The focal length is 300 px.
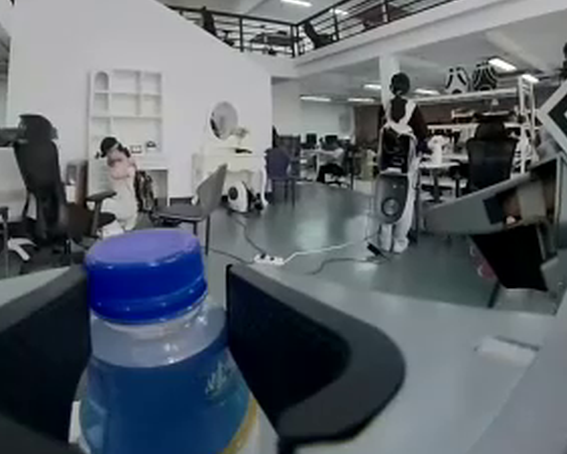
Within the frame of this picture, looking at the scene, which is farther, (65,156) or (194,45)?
(194,45)

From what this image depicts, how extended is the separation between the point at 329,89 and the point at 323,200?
3.642m

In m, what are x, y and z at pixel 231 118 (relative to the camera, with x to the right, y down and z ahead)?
(-0.741, -1.643, 4.501)

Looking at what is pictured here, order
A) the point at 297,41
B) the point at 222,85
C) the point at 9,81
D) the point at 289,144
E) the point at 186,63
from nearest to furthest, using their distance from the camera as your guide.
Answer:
the point at 9,81, the point at 186,63, the point at 222,85, the point at 297,41, the point at 289,144

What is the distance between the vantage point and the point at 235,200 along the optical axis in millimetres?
4246

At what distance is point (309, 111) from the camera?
26.935ft

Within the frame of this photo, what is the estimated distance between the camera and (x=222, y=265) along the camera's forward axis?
261.3 centimetres

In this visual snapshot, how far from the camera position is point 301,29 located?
687.7 centimetres

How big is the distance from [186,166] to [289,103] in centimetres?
444.8

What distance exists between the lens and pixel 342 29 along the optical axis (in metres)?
6.208

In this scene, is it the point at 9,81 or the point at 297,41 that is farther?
the point at 297,41

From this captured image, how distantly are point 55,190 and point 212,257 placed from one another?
59.27 inches

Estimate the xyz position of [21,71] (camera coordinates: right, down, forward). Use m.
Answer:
(-3.185, -1.783, 2.480)

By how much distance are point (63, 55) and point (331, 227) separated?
4053mm

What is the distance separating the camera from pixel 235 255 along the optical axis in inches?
111.39

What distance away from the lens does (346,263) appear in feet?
9.371

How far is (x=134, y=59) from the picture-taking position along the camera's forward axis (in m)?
3.307
